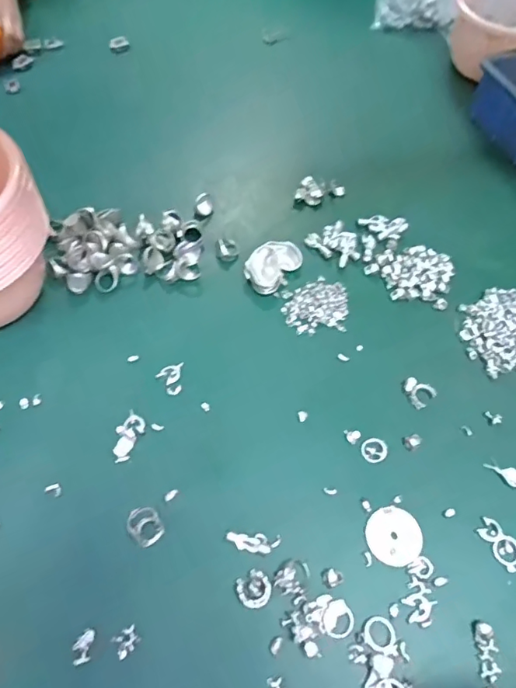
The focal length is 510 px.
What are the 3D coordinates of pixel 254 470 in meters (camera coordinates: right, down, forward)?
(-0.003, 0.104, 0.417)

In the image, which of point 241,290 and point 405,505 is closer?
point 405,505

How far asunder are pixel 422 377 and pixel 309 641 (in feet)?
0.790

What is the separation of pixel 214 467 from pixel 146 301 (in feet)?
0.588

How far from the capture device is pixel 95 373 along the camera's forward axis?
0.456 metres

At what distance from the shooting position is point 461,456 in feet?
1.416

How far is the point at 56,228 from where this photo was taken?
528 millimetres

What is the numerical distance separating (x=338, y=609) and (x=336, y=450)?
4.72 inches

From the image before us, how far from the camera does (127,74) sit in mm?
689

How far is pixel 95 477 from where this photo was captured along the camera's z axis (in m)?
0.408

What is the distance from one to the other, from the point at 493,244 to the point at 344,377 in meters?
0.260

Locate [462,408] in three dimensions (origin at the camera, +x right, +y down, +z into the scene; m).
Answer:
(0.183, 0.058, 0.451)

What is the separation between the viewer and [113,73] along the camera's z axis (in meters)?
0.685

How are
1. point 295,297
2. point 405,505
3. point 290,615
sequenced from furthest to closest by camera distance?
point 295,297
point 405,505
point 290,615

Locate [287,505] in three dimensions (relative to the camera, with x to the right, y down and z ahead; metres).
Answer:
(0.023, 0.129, 0.404)

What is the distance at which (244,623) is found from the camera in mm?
356

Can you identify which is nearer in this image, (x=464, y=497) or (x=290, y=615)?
(x=290, y=615)

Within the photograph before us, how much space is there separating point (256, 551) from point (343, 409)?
0.141 m

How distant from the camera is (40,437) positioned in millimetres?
424

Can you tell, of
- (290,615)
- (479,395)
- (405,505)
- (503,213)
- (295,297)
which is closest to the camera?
(290,615)

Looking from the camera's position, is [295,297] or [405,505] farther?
[295,297]

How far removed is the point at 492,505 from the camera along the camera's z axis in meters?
0.411
